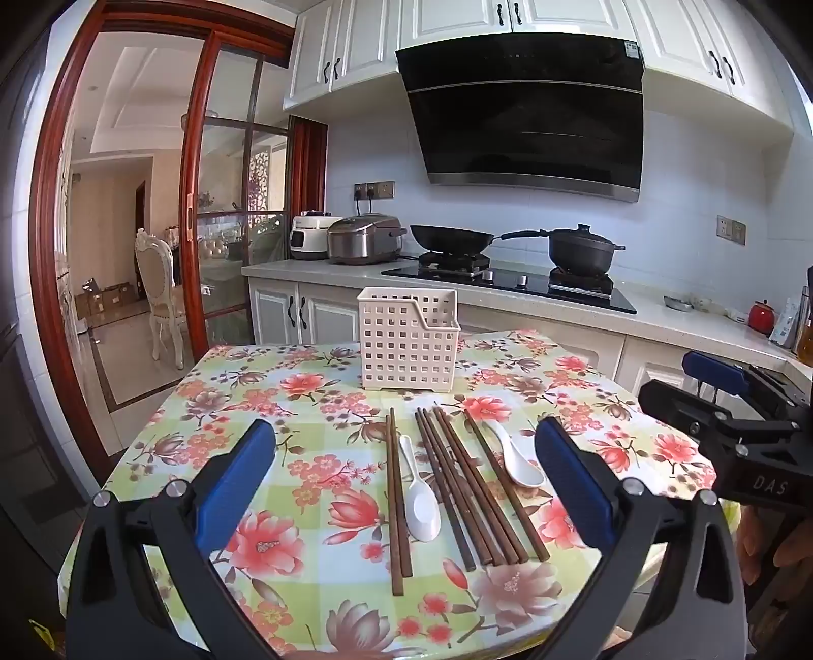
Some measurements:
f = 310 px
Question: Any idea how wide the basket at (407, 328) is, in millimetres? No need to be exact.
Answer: Approx. 143 millimetres.

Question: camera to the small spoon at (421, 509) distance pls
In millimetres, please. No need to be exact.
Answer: Approx. 249 millimetres.

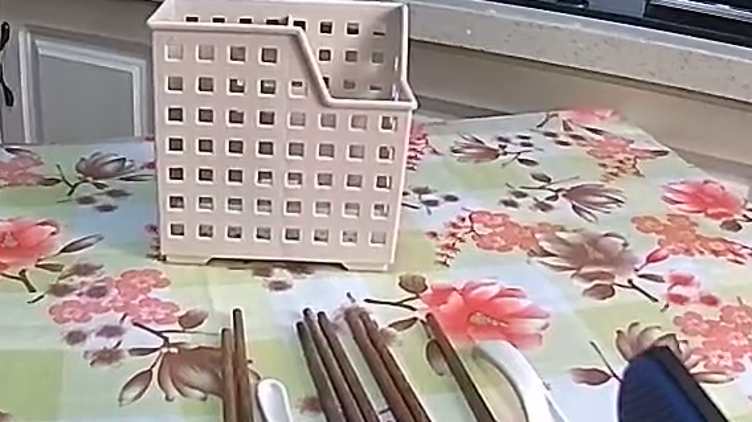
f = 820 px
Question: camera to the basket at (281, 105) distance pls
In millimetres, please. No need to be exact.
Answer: Approx. 447 millimetres.

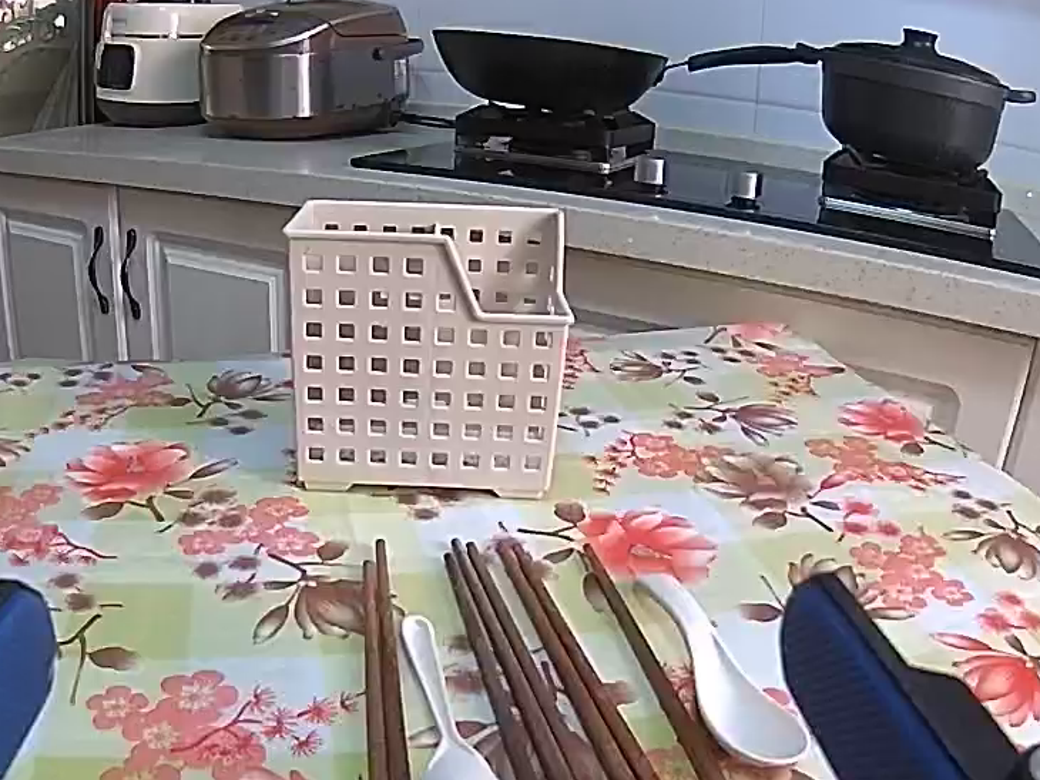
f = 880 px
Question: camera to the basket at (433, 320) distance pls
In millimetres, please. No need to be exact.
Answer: Approx. 448 millimetres.

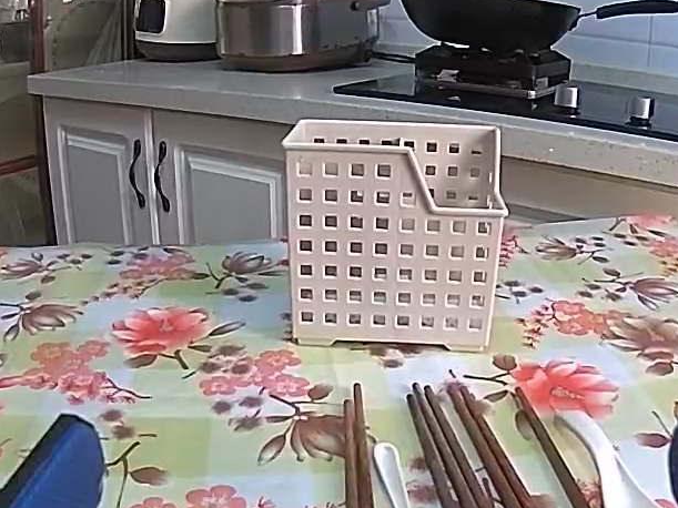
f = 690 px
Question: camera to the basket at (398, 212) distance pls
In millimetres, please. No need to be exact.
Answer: Approx. 448 millimetres.

